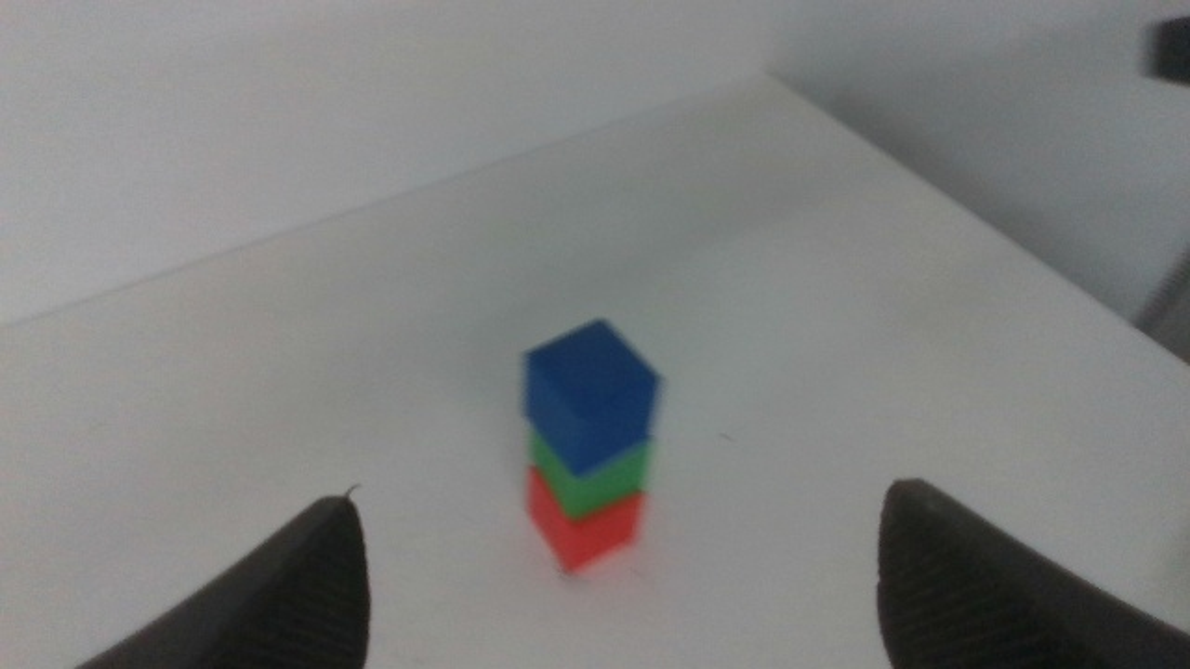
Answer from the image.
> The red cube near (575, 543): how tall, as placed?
about 1.9 inches
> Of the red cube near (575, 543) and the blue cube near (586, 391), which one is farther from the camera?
the red cube
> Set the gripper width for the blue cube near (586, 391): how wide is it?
about 2.6 inches
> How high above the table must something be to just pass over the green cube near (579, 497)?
about 3.7 inches
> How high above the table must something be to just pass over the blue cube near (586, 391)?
about 5.7 inches
